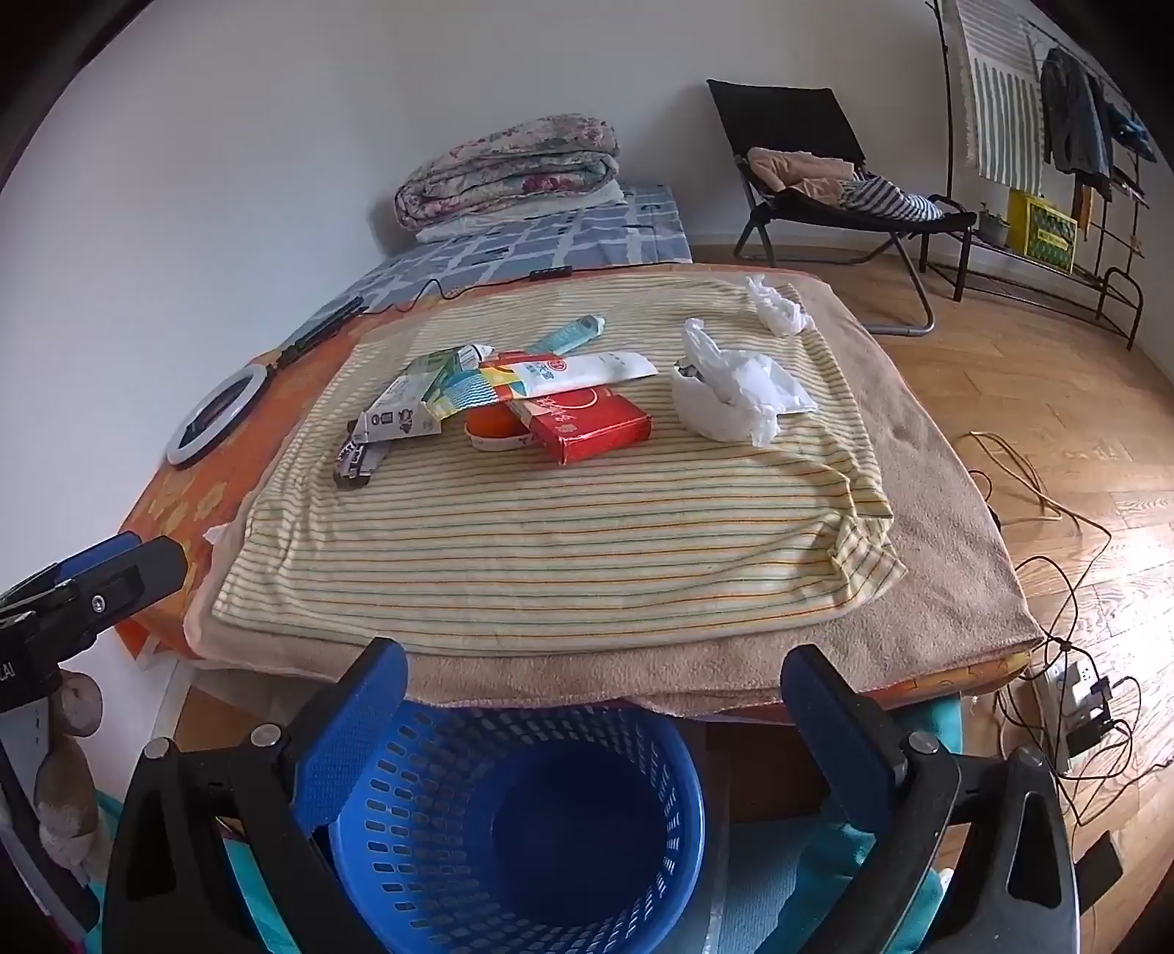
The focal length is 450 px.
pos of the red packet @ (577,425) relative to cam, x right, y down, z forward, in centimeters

(-0.9, -5.5, 29.2)

